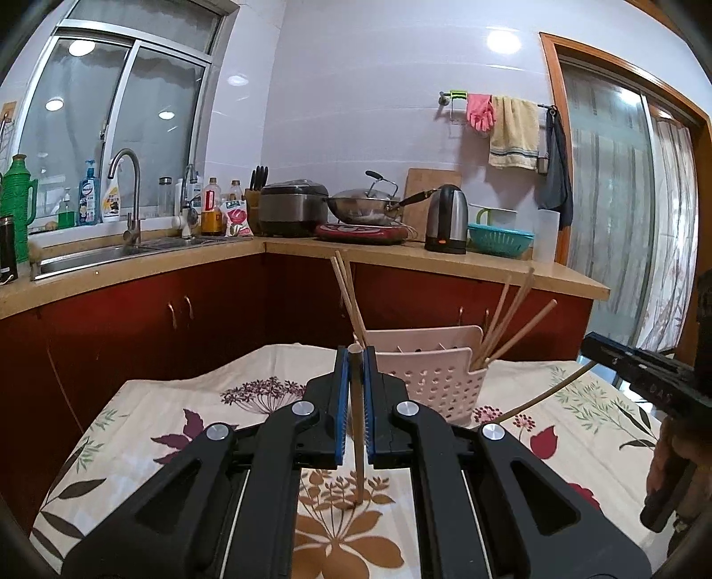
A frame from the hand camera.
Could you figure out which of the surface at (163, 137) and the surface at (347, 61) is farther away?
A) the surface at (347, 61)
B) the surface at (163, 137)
A
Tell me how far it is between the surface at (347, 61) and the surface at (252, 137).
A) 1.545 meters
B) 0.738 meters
B
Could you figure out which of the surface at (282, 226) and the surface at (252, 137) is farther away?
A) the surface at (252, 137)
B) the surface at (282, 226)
A
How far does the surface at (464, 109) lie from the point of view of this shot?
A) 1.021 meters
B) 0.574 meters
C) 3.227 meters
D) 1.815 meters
A
